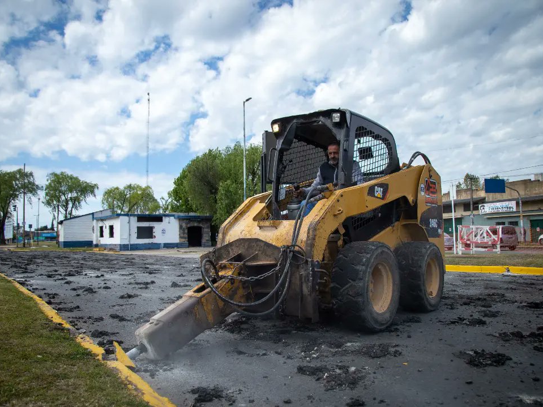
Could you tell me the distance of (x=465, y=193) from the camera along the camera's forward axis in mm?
45378

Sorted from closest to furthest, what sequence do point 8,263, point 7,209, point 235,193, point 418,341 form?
point 418,341, point 8,263, point 235,193, point 7,209

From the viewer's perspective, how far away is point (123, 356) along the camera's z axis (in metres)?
3.63

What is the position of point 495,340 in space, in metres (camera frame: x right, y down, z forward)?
(2.40, 1.47, 4.36)

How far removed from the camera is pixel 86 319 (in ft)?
18.7

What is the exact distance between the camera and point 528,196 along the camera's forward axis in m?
37.0

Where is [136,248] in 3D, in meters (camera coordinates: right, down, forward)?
(-12.04, 3.99, 35.32)

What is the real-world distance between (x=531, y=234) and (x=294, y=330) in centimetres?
3811

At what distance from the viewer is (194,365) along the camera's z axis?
147 inches

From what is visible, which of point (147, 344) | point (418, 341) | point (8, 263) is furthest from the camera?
point (8, 263)

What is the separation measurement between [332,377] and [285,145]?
3295 mm

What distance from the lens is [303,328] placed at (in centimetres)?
496

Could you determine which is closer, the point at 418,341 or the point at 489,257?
the point at 418,341

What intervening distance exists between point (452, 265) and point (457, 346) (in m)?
9.39

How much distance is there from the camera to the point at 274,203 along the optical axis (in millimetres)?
5715

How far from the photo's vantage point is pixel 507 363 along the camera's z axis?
12.0 feet

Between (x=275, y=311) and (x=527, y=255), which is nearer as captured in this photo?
(x=275, y=311)

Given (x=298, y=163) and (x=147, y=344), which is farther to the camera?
(x=298, y=163)

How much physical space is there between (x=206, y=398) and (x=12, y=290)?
6547mm

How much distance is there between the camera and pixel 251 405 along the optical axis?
290 cm

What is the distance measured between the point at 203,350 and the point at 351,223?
8.13ft

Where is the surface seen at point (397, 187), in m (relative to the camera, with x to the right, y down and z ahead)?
(1.79, -0.23, 5.76)

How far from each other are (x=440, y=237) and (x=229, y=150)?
113 feet
